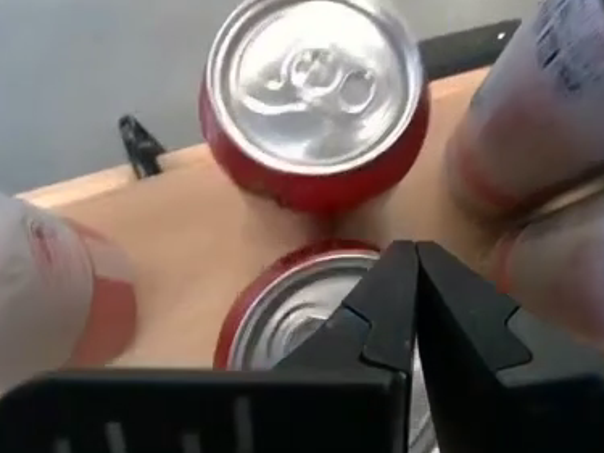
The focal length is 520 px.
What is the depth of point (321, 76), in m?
0.13
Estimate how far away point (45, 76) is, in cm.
127.8
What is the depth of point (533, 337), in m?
0.07
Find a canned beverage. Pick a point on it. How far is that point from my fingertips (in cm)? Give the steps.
Where the fingertips would meet: pixel (418, 266), depth ≈ 11.0 cm
Canned beverage: pixel (314, 87), depth ≈ 13.0 cm
Forward = object depth − fingertip depth = 13.0 − 11.0 = 2.0 cm
Right of the fingertips ≈ -2.4 cm
Down from the fingertips ≈ -4.1 cm
Total distance = √(forward² + right² + down²) = √(2.0² + (-2.4)² + (-4.1)²) = 5.2 cm
